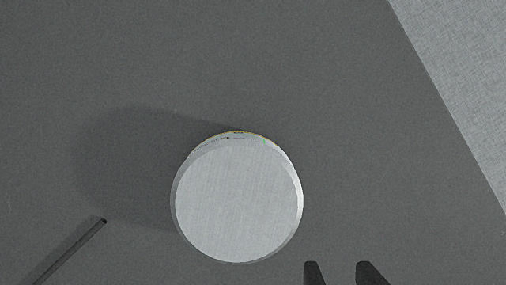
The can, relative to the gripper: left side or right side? left
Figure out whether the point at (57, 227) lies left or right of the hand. left
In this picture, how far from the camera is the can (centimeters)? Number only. 23
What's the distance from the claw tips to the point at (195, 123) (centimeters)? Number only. 16
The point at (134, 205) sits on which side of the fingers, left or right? left
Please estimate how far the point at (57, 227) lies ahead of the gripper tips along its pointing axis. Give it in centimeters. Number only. 15
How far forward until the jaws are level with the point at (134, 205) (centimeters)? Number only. 15
